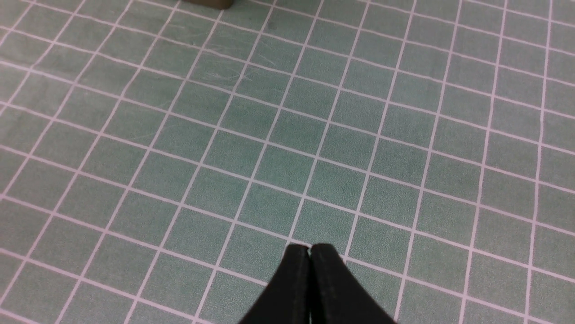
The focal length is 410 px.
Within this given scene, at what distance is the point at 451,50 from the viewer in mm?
422

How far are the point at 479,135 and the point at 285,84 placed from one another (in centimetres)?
19.0

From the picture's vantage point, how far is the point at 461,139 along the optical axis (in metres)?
0.38

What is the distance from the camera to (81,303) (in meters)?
0.31

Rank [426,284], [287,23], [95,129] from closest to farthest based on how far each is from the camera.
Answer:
[426,284] → [95,129] → [287,23]

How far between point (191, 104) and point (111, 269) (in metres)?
0.16

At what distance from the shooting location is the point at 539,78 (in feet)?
1.35

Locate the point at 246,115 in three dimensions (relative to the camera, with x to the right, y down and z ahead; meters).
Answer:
(-0.047, -0.051, 0.383)

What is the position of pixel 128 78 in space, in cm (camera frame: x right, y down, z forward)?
(-16.2, -8.8, 39.6)

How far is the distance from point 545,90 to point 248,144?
11.71 inches

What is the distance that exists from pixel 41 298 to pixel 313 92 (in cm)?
28.6

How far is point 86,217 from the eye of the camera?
1.112 ft

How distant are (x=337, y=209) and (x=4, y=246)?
271mm

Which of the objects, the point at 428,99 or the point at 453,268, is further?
the point at 428,99

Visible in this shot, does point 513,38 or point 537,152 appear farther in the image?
point 513,38

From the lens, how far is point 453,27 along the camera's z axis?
0.43m

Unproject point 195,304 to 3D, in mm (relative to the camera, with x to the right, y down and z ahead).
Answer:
(-78, 104, 313)

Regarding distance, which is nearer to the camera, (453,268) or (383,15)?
(453,268)

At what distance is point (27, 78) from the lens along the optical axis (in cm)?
39.3

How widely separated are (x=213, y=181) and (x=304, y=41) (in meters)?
0.18

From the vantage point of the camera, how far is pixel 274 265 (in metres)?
0.33

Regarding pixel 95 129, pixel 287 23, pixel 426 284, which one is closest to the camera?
pixel 426 284

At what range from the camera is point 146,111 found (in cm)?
38.2
